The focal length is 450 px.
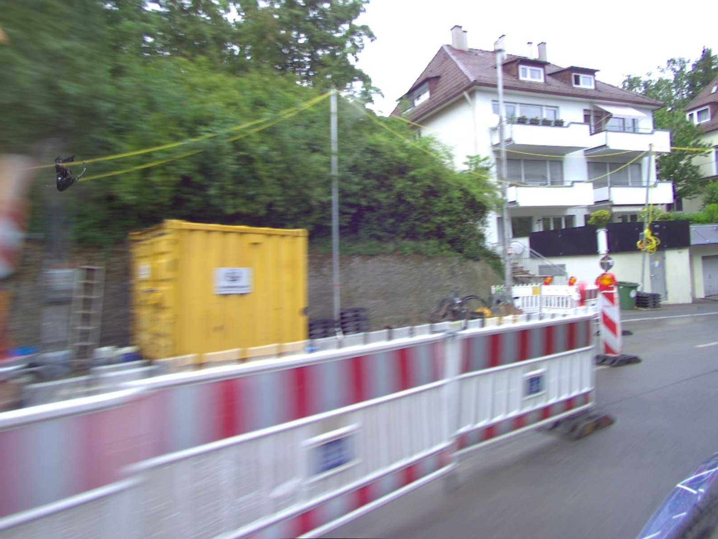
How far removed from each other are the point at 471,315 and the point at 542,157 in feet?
49.5

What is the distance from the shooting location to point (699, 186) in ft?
102

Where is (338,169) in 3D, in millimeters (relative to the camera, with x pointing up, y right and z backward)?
(2449, -529, -11282)

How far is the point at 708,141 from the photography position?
3134 centimetres

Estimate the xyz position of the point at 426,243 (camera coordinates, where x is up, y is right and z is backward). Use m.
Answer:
(0.76, 2.04, -13.73)

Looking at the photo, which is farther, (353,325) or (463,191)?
(463,191)

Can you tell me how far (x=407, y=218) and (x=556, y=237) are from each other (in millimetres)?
9295

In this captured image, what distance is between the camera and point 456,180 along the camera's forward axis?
566 inches

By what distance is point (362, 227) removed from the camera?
12.9m

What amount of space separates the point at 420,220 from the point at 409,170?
1.59 meters

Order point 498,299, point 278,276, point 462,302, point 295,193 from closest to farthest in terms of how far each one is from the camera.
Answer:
point 278,276, point 295,193, point 462,302, point 498,299

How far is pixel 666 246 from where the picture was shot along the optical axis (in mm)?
19325

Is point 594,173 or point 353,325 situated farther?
point 594,173

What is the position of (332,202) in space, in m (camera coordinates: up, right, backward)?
(1.65, -0.70, -11.45)

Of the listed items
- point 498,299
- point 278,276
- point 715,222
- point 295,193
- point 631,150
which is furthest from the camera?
point 631,150

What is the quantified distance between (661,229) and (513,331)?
1171 cm

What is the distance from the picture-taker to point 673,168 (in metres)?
31.5

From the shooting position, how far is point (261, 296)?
24.4ft

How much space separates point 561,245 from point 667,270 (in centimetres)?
421

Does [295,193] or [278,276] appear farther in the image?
[295,193]

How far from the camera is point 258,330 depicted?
7391 mm

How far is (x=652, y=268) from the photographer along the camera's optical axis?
1884cm

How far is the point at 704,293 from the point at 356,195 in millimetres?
19831
